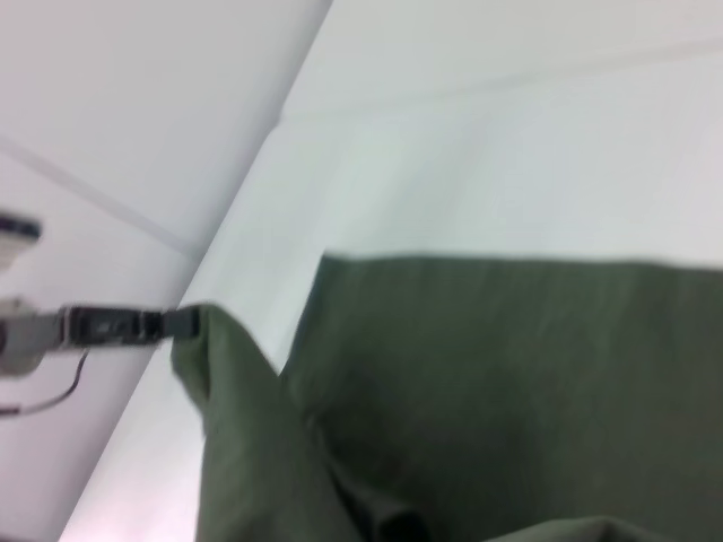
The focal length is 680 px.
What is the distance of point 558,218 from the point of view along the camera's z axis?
46.9cm

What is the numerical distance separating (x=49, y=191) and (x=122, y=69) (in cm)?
17.3

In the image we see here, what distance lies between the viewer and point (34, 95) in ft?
2.591

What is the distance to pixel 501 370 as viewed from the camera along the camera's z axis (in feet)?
1.412

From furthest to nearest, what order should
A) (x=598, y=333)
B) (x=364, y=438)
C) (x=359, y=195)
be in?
1. (x=359, y=195)
2. (x=364, y=438)
3. (x=598, y=333)

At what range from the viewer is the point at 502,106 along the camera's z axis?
0.573 metres

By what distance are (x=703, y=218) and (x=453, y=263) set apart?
17.8 centimetres

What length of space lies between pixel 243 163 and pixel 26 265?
0.302 meters

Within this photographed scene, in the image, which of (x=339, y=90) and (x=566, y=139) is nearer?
(x=566, y=139)

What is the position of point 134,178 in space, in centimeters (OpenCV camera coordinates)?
(-29.3, -11.9, 86.6)

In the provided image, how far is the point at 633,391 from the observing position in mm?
361

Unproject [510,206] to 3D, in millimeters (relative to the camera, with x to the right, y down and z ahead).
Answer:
(105, -50, 510)

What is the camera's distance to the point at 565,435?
376 mm

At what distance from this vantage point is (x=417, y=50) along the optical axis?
2.377ft

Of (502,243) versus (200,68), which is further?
(200,68)

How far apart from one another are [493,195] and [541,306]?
128 millimetres

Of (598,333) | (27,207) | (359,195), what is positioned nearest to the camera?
(598,333)

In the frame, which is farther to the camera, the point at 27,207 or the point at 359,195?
the point at 27,207

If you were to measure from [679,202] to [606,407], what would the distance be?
0.132 meters

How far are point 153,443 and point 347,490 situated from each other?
1.302ft

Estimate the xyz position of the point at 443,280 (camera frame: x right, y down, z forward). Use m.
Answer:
(0.056, 0.005, 0.511)

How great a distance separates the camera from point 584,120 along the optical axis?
49.6 cm

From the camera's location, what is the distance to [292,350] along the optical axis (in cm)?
60.3
